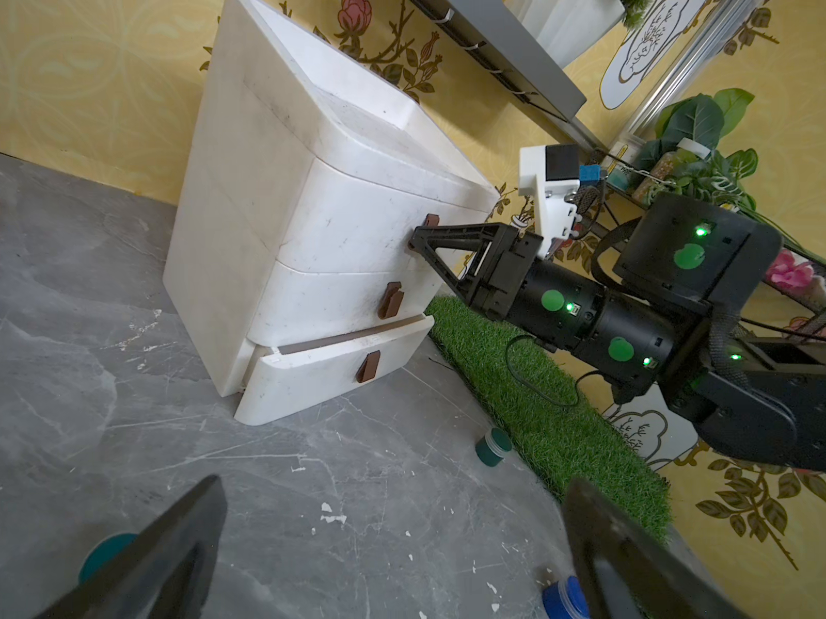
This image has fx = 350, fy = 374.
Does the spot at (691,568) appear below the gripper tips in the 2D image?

Yes.

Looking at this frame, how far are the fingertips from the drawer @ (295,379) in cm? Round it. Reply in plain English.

23 cm away.

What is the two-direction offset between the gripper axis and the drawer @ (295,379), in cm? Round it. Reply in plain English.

The in-plane displacement from the gripper axis to the drawer @ (295,379) amounts to 8 cm to the left and 11 cm down.

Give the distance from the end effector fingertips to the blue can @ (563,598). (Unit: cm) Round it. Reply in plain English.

Approximately 35 cm.

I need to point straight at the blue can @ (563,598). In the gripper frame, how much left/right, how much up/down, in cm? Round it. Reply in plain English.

You'd move 16 cm to the right and 29 cm down.

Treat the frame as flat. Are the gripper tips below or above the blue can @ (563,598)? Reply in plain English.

In the frame, the gripper tips are above the blue can @ (563,598).

